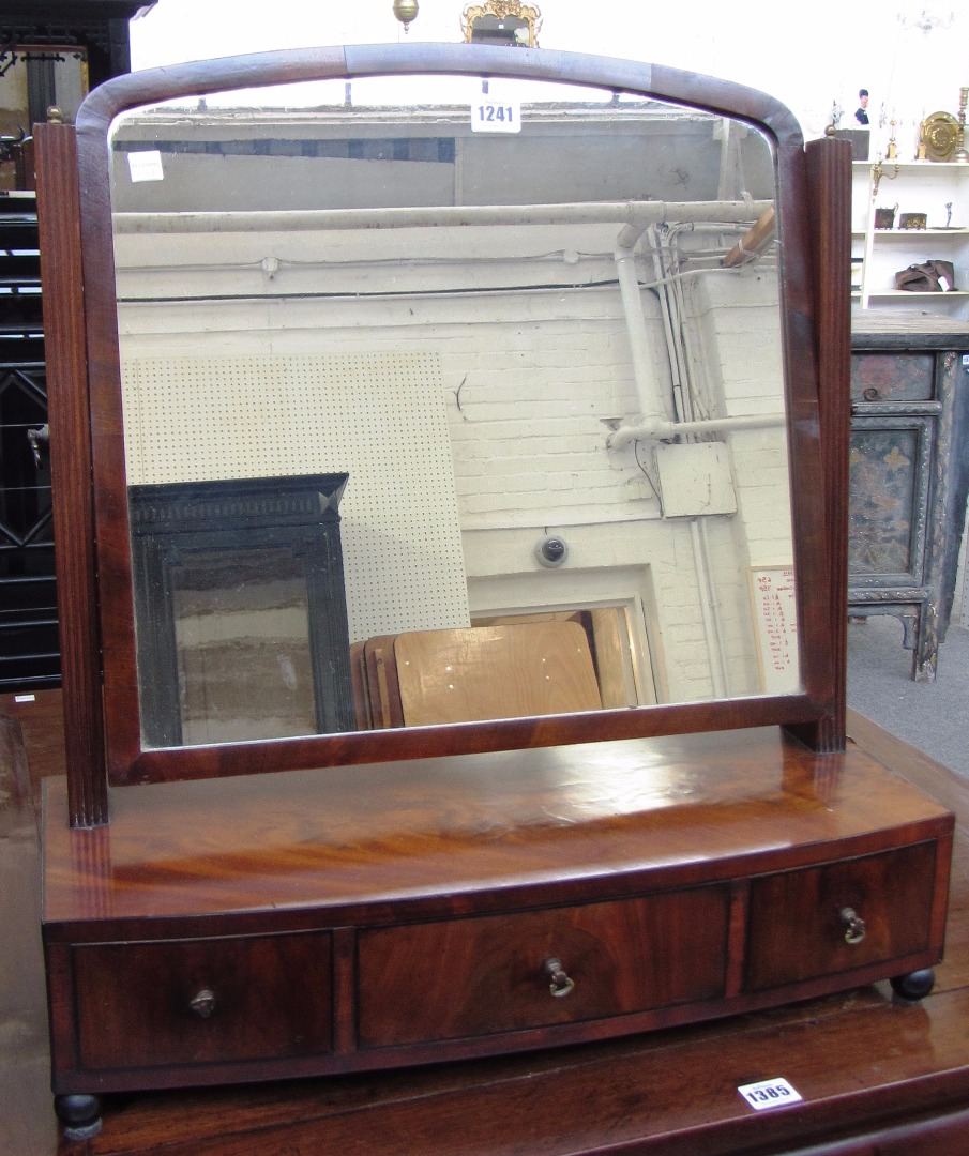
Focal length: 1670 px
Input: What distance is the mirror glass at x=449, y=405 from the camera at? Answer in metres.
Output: Roughly 1.064 m from the viewpoint.
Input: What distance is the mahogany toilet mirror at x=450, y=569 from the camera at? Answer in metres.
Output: Roughly 1.062 m from the viewpoint.
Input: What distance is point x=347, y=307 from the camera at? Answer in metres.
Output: Roughly 1.045 m from the viewpoint.
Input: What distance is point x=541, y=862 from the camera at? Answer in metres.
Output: Roughly 0.938 m from the viewpoint.
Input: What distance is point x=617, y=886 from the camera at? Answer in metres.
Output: Roughly 0.929 m from the viewpoint.
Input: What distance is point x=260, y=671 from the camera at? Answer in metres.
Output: Roughly 1.034 m from the viewpoint.
